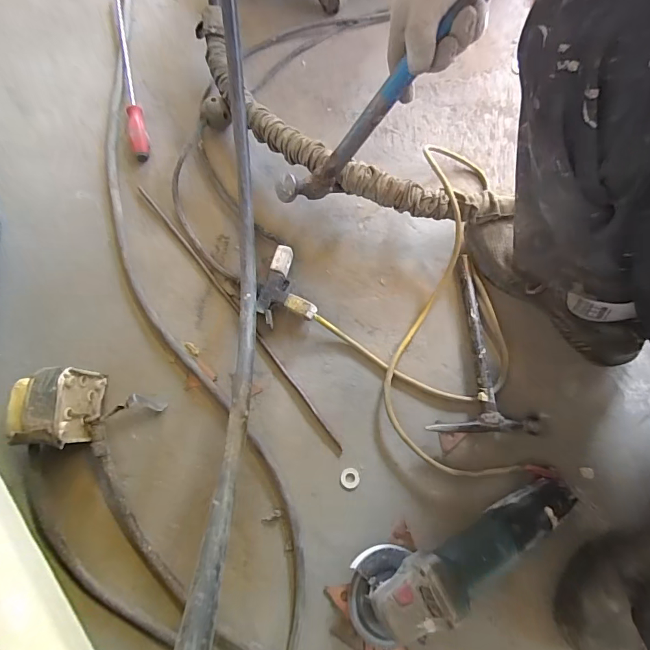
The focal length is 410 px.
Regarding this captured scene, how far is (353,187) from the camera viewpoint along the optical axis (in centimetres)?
53.6

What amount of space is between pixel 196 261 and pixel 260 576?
0.404m

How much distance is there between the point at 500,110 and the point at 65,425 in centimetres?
76.1

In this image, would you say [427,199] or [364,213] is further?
[364,213]

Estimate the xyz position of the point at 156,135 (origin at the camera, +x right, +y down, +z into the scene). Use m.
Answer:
(-0.258, -0.289, 0.619)

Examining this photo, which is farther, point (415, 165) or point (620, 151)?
point (415, 165)

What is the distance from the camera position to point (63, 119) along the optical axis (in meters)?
0.641

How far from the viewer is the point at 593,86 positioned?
0.208 m

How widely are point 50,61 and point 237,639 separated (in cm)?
89.0

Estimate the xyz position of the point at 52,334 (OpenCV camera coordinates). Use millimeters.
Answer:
(-357, 12, 532)

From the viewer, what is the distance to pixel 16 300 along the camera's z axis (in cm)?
54.9

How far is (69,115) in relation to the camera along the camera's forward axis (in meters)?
0.640

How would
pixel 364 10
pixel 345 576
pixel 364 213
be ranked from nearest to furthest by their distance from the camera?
pixel 345 576, pixel 364 213, pixel 364 10

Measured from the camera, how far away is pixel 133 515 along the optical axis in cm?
47.2

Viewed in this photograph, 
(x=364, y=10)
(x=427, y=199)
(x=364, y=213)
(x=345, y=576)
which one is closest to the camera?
(x=345, y=576)

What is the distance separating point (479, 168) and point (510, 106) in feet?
0.440

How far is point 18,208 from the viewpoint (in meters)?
0.595

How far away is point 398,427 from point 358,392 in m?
0.067

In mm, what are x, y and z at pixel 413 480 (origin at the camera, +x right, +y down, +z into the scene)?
(108, 189, 493)

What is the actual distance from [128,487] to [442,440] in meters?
0.385

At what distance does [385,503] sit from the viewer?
48.7 centimetres

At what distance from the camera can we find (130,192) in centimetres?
59.8

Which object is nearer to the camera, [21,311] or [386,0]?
[21,311]
